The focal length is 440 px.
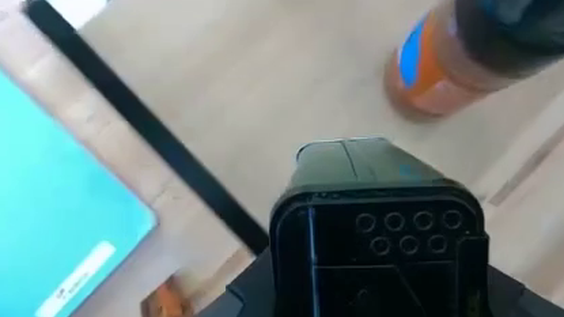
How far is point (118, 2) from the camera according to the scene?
0.226m

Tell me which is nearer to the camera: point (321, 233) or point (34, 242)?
point (321, 233)

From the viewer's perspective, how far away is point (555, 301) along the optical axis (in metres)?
0.370

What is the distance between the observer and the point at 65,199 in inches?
13.75

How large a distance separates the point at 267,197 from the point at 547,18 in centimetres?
14.1

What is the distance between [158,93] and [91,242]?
0.178m

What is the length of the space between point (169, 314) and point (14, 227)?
154mm

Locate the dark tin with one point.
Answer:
(356,165)

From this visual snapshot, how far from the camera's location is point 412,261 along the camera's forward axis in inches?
2.90

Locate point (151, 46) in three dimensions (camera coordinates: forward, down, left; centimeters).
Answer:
(22.5, -5.5, 6.4)

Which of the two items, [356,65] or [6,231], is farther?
[6,231]

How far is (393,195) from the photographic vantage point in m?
0.075

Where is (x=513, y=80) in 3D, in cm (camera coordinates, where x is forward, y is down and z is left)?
(15.4, -2.8, -8.4)

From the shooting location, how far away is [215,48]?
0.226m

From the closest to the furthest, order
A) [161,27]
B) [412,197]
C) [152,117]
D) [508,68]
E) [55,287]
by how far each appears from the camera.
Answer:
[412,197]
[508,68]
[152,117]
[161,27]
[55,287]

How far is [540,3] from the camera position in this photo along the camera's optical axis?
128 millimetres

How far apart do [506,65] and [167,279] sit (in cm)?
29.7

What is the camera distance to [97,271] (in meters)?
0.344
